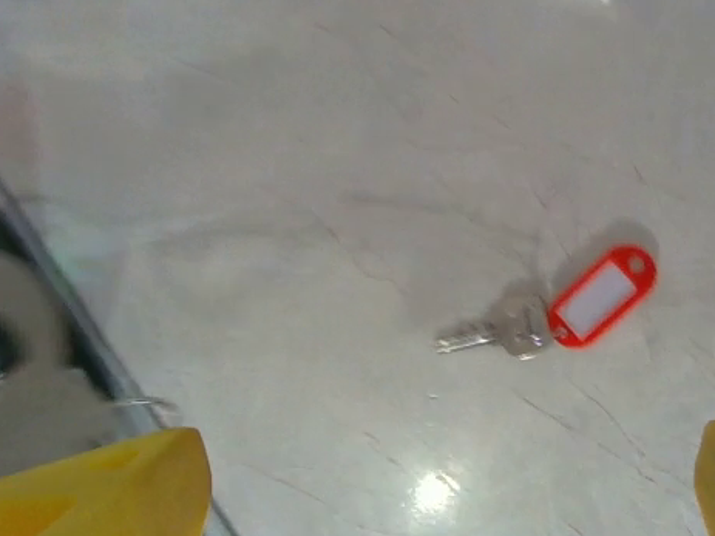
Prompt: Suppose someone pokes the key @ 515,325 so it slides left in the picture; does it go away from the centre or toward the centre of the frame?
Response: toward the centre

Prompt: Bucketing x into two bins where bin 0 is the right half, which does the key @ 515,325 fall in, column 1 or column 0?
Response: column 0

Prompt: The red plastic tag @ 621,278 would fall on which page of a book spread, right or left, if the image is printed mirrored?
Response: left

